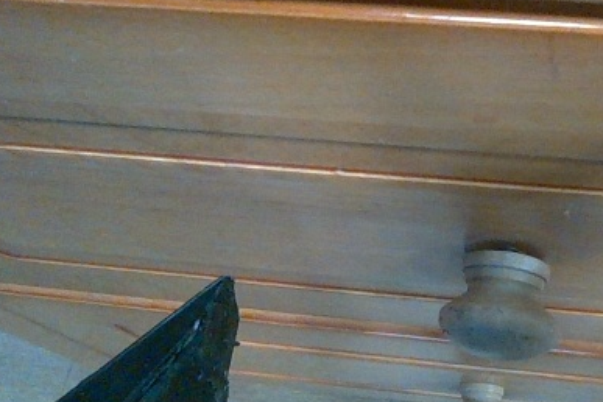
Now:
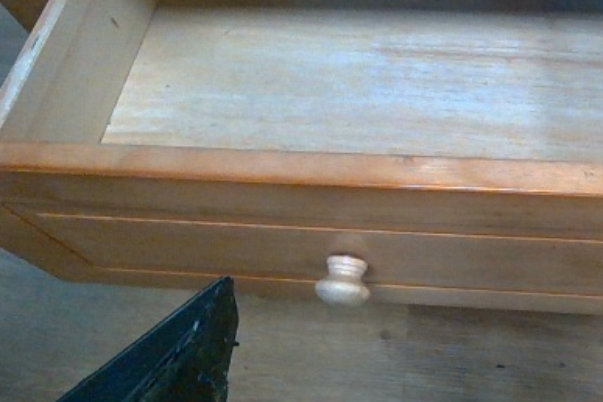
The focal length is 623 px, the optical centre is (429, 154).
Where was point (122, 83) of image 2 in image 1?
out of view
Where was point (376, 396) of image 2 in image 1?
out of view
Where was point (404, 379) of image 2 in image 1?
out of view
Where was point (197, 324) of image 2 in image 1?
on the gripper
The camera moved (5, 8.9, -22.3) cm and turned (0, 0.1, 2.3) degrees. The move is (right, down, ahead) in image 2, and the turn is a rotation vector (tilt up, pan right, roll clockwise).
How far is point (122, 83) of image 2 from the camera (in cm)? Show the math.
Match in image 1: out of view, so can't triangulate
Depth by eye ≈ 38.1 cm
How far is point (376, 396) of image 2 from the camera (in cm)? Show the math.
Match in image 1: out of view, so can't triangulate
Depth by eye ≈ 56.5 cm
